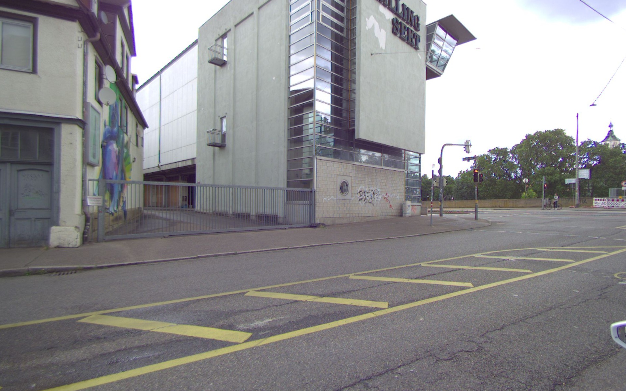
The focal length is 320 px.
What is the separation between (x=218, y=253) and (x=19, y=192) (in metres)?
5.90

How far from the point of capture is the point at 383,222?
1762cm

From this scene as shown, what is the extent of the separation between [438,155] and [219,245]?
21383mm

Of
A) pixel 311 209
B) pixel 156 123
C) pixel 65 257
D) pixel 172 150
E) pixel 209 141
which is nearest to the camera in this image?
pixel 65 257

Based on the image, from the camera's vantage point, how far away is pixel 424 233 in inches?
525

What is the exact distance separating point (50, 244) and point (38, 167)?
2.20m

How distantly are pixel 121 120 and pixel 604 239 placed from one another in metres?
21.1

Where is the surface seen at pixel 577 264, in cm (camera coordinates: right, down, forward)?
(576, 141, 706)

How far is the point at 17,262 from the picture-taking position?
7.07m

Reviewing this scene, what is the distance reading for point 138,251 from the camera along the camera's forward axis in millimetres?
8828

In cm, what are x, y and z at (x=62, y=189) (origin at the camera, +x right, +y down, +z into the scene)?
(-738, -23, 935)

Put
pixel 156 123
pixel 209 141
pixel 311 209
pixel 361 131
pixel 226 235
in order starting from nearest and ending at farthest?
pixel 226 235 < pixel 311 209 < pixel 361 131 < pixel 209 141 < pixel 156 123

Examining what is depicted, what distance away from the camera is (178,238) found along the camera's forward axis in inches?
443

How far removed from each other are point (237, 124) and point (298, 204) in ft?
27.8

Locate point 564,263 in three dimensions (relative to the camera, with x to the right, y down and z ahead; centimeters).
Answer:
(557, 140, 718)

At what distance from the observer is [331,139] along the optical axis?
2010cm

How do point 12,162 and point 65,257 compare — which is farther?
point 12,162

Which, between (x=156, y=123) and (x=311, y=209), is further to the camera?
(x=156, y=123)

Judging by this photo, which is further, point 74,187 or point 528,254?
point 74,187

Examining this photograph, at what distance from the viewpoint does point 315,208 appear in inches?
697

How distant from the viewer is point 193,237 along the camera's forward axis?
38.0 ft

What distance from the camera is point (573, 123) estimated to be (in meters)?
39.6

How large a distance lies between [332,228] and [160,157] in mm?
30194
